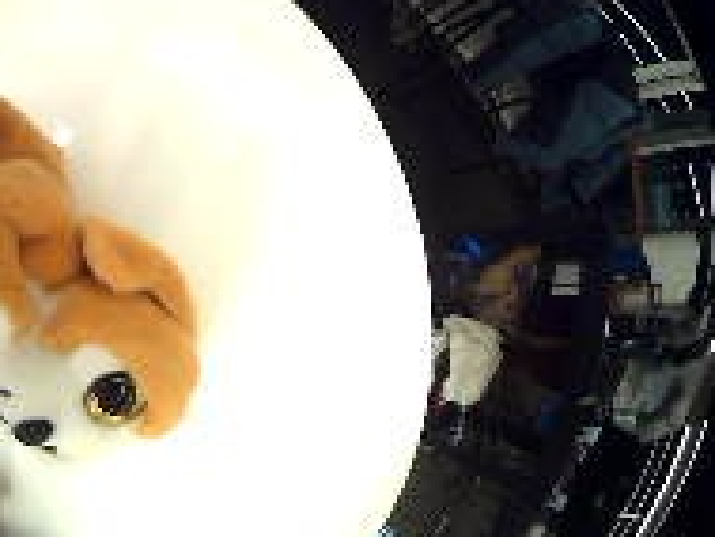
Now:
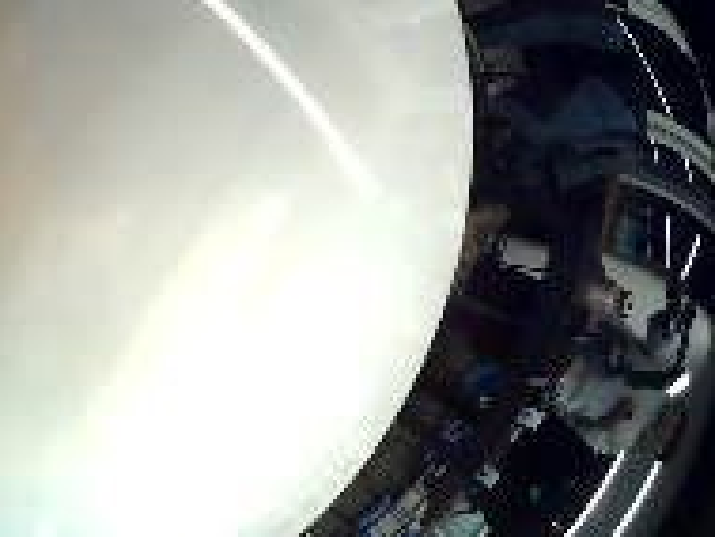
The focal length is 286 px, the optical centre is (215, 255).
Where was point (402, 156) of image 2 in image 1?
[374, 331]
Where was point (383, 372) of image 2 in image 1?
[388, 428]
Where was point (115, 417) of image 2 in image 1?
[263, 456]
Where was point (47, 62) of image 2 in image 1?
[242, 347]
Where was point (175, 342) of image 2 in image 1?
[285, 423]
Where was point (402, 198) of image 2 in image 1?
[377, 348]
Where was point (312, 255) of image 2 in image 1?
[333, 384]
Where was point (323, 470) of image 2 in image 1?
[365, 490]
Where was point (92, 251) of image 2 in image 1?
[259, 399]
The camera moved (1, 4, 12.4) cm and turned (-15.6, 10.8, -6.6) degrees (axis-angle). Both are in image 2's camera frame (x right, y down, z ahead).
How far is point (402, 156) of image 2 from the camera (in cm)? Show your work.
Same point in image 1: (374, 331)
Lens distortion: too large to triangulate
Depth ≈ 7.5 cm
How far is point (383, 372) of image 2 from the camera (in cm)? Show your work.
Same point in image 1: (388, 428)
Lens distortion: too large to triangulate
Depth ≈ 10.7 cm
